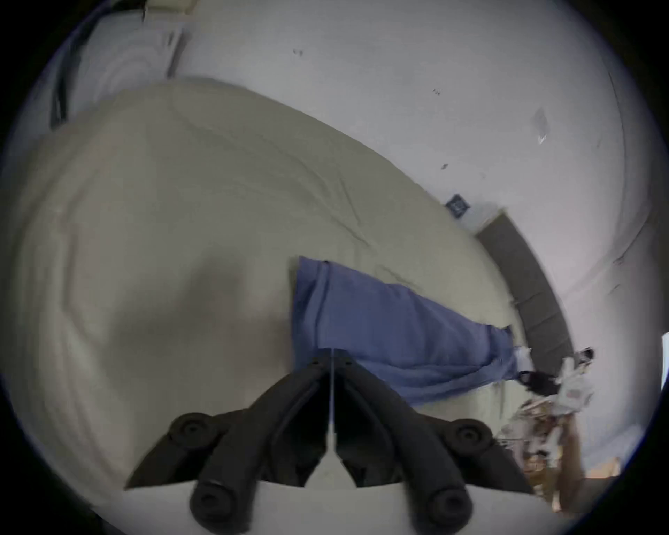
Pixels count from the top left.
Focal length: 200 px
what is distance of the spot at pixel (x=193, y=165) to the camera
Roughly is fine. Say it as you would aloud.

eighteen centimetres

Please report the distance between the lens and the spot at pixel (x=284, y=136). Roughly is fine. Say it as you would aloud.

thirty-six centimetres

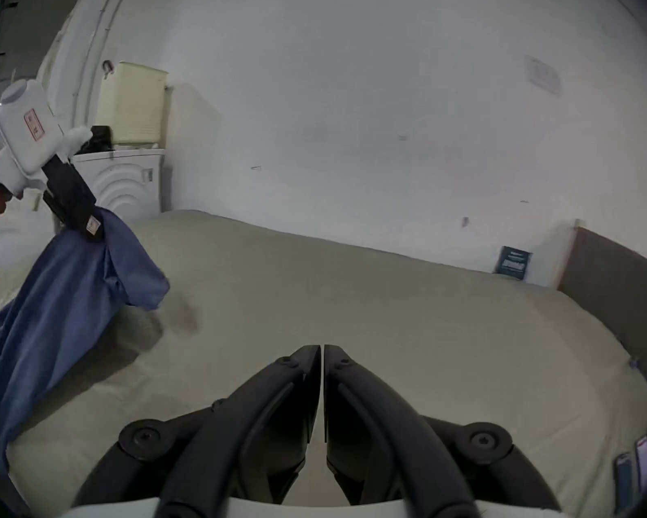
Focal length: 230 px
what is distance of the spot at pixel (x=387, y=356) to the camera
Roughly is fine. Say it as you would aloud.

thirty-eight centimetres

Please report the distance between the lens and the spot at pixel (x=443, y=146). Roughly is fine. Say it as you would aloud.

seventy-seven centimetres

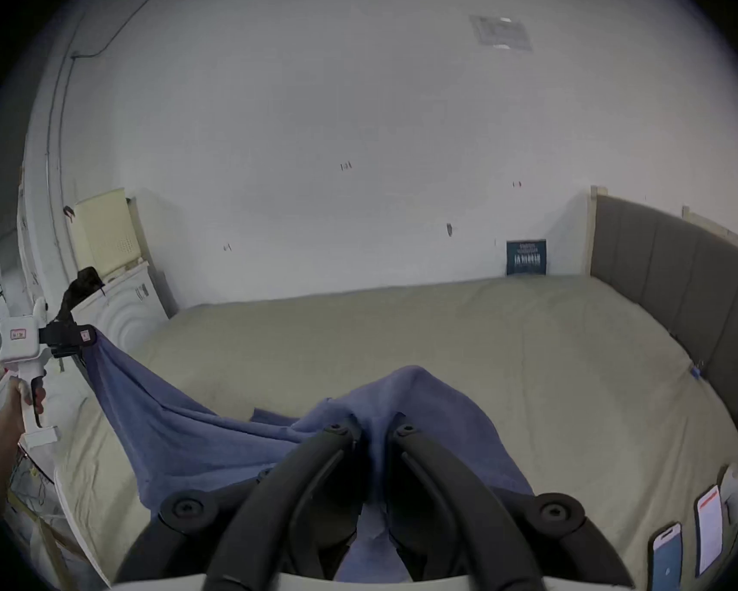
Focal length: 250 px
what is distance of the spot at pixel (x=219, y=120) to the camera
Roughly is fine. Say it as you would aloud.

seventy-five centimetres

Please report the distance between the lens and the spot at pixel (x=295, y=246). Roughly is fine. Say it as you would aloud.

ninety-six centimetres

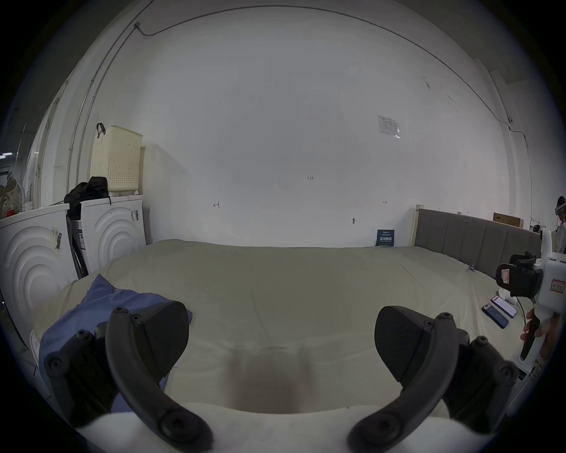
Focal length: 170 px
what is distance of the spot at pixel (x=194, y=306) to the camera
Roughly is fine. Say it as you would aloud.

forty-one centimetres

Please report the distance between the lens and the spot at pixel (x=351, y=290). Roughly is fine. Say it as you would aloud.

fifty-five centimetres

